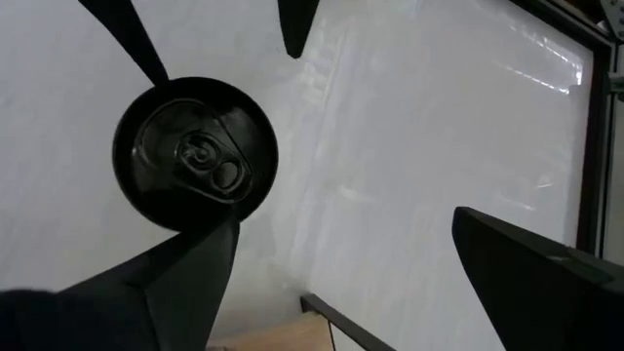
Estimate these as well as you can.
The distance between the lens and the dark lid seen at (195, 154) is 4 inches.
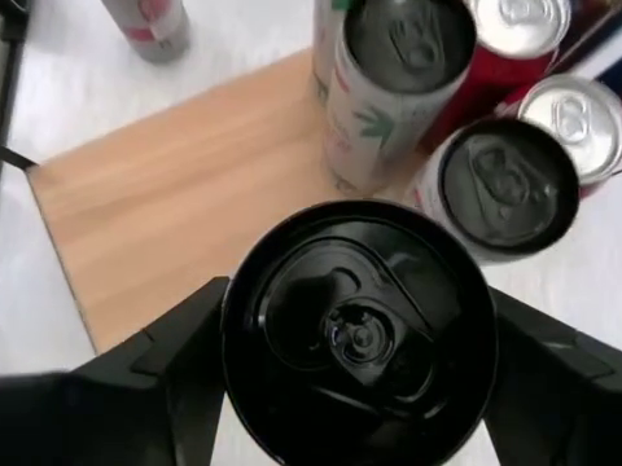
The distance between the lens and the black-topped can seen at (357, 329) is 4 inches.
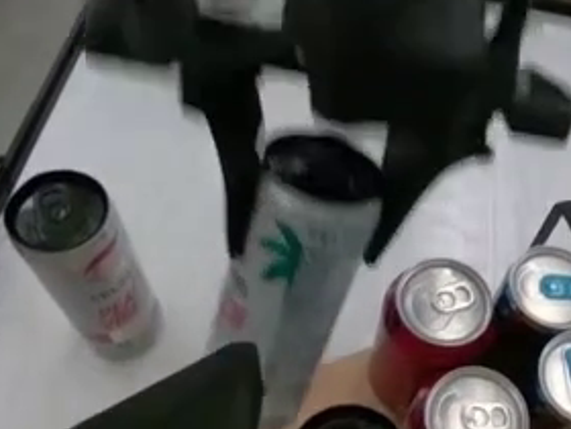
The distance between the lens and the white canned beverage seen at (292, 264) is 11 inches.
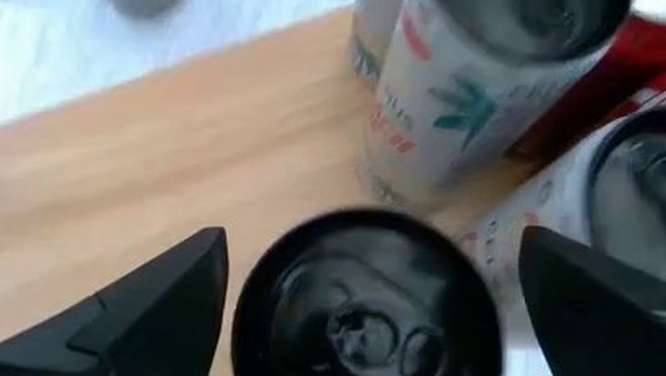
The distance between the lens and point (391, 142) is 8 inches.
